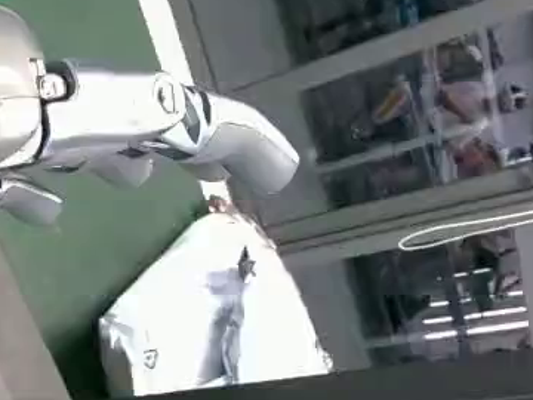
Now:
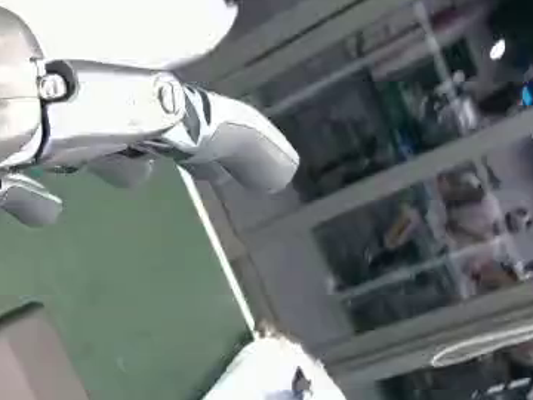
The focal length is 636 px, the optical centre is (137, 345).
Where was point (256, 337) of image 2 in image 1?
[210, 211]
